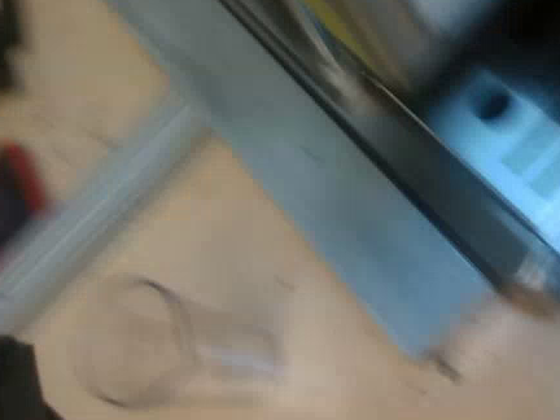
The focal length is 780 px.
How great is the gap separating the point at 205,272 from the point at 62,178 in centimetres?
12.2

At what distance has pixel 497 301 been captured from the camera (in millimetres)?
382

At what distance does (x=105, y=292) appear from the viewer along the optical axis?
0.486 m

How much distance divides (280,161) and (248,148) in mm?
21

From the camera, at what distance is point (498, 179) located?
348mm

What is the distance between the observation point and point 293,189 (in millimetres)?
395

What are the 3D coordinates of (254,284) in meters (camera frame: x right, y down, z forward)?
(-0.014, 0.042, 0.447)

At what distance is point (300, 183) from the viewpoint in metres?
0.394

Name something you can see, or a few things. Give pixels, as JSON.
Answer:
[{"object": "clear measuring glass", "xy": [153, 341]}]

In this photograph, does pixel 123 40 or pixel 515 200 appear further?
pixel 123 40

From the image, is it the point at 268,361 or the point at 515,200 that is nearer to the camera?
the point at 515,200

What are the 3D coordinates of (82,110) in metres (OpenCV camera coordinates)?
(-0.128, -0.065, 0.522)

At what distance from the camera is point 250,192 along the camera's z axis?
1.515 feet

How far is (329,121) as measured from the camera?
15.58 inches

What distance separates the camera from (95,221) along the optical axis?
480 mm

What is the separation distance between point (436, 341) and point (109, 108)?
272 millimetres

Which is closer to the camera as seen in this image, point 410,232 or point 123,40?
point 410,232

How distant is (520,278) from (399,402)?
0.326ft
